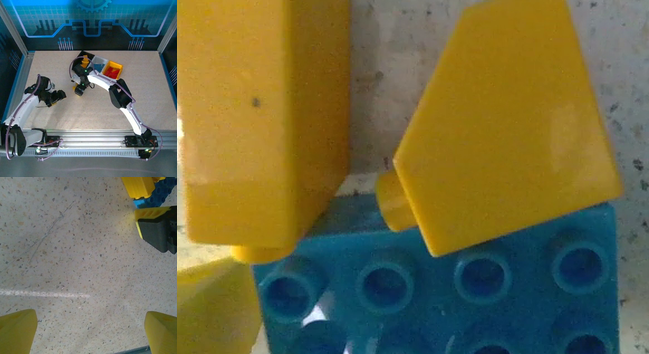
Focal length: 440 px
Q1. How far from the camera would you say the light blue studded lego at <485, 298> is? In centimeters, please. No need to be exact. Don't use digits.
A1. Seven centimetres.

